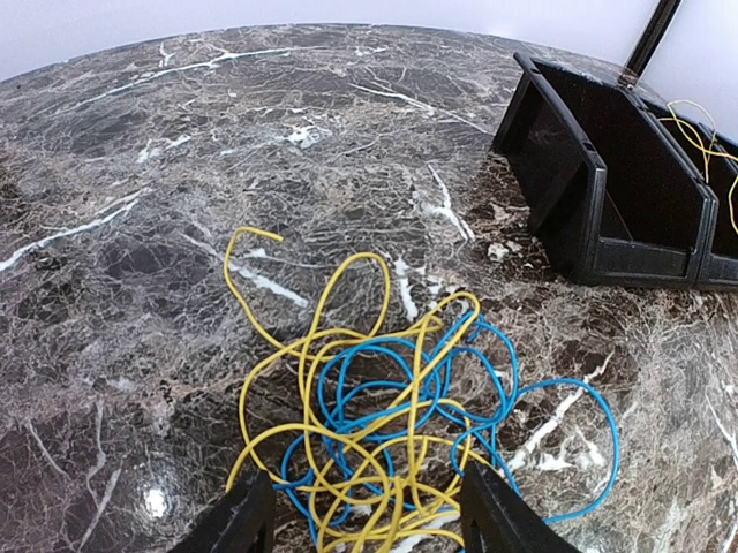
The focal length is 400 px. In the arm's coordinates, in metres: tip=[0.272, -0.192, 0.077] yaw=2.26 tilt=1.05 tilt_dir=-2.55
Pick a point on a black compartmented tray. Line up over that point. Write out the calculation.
Black compartmented tray: at (624, 207)
Spot straight below the gripper: (340, 501)
Gap right in the picture ≈ 0.228 m
Gap up in the picture ≈ 0.198 m
Picture right, in the arm's axes = (cos(yaw), sin(yaw)) = (cos(2.26), sin(2.26)) = (-0.636, 0.772)
Picture up, in the arm's axes = (-sin(yaw), cos(yaw)) = (-0.772, -0.636)
Move = gap right * picture right + gap up * picture up = 0.228 * (-0.636, 0.772) + 0.198 * (-0.772, -0.636) = (-0.298, 0.050) m
New position = tip + move = (0.272, -0.192) + (-0.298, 0.050) = (-0.026, -0.142) m
Length of the move = sqrt((-0.298)^2 + 0.050^2) = 0.302 m
Lined up before moving (within 0.02 m)? 0.302 >= 0.02, so no
